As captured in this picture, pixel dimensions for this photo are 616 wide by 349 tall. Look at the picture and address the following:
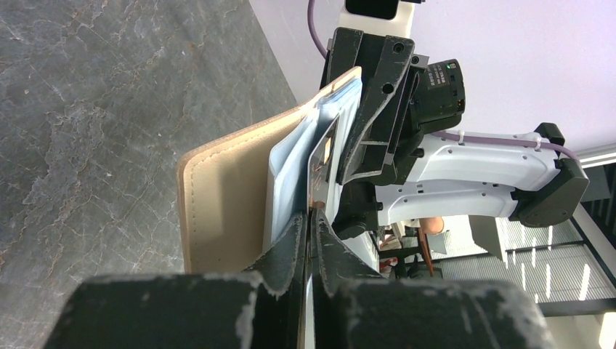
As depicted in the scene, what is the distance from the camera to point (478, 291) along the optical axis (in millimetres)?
32

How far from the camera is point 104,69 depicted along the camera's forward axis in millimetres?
270

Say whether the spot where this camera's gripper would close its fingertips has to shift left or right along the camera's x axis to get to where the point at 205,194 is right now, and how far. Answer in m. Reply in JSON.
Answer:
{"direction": "left", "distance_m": 0.031}

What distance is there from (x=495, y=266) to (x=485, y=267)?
125 millimetres

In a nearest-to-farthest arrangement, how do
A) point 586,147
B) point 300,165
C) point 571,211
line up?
point 300,165 < point 571,211 < point 586,147

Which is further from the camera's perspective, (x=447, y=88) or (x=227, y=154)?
(x=447, y=88)

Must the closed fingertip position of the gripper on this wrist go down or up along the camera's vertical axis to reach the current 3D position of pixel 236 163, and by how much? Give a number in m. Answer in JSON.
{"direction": "up", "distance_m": 0.023}

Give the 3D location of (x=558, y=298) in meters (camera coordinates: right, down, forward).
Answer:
(2.898, 1.448, 3.661)

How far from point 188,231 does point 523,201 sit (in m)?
0.455

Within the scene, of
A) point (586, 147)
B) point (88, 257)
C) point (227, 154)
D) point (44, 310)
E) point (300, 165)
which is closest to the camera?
point (227, 154)

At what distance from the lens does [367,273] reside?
76mm

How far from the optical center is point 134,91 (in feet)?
0.967

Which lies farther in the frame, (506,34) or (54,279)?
(506,34)

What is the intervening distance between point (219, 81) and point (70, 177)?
0.249 m

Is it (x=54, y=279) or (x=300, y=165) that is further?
(x=54, y=279)

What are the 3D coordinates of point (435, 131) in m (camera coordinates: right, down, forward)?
(0.135, -0.049, 0.346)

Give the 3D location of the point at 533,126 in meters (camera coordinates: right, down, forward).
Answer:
(0.497, -0.111, 0.701)

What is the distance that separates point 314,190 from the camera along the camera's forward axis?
0.145 metres

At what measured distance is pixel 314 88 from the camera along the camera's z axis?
0.702 meters

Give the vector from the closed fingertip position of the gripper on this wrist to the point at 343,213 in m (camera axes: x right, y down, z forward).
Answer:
(0.048, 0.038, 0.323)

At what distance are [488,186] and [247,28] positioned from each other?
0.466 metres

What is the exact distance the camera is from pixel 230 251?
0.361 ft

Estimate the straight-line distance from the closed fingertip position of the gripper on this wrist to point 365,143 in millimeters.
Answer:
84

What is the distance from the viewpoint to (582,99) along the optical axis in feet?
2.137

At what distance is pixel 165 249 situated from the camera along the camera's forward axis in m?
0.288

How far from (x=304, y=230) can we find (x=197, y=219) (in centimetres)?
3.7

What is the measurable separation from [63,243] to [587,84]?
87.1 cm
